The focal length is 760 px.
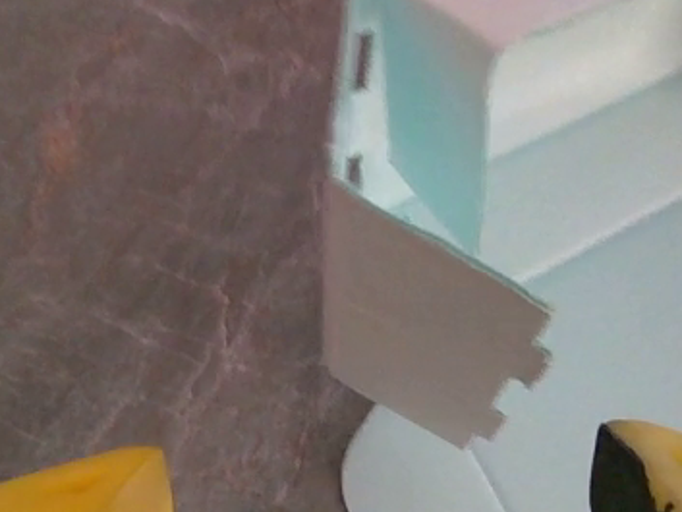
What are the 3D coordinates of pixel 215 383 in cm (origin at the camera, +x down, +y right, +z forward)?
(3.6, -3.6, 22.5)

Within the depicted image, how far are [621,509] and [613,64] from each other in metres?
0.196

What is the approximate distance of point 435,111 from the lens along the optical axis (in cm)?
13.4

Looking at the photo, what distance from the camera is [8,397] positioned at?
0.720 feet

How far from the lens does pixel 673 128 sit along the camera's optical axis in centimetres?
27.0

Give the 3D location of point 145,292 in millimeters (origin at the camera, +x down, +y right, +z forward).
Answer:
(11, -59, 233)

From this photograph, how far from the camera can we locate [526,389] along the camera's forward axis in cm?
23.1

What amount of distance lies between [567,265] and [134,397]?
5.49 inches

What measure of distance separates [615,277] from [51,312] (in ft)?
0.578

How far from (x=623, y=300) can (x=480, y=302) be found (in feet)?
0.468

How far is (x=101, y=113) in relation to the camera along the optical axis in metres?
0.253

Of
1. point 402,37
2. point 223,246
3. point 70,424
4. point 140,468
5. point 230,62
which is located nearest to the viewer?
point 140,468

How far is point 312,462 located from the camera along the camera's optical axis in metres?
0.220

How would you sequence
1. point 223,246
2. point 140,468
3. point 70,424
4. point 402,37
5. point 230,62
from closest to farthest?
point 140,468 → point 402,37 → point 70,424 → point 223,246 → point 230,62

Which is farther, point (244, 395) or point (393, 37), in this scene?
point (244, 395)

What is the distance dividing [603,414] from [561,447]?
17mm

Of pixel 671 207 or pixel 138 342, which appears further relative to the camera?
pixel 671 207

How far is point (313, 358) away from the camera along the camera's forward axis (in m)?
0.230

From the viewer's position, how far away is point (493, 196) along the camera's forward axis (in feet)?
0.832

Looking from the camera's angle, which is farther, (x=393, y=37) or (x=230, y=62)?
(x=230, y=62)

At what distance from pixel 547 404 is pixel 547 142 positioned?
9.1 cm

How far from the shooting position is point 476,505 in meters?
0.219

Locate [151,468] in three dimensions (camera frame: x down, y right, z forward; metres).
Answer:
(0.024, -0.022, 0.092)
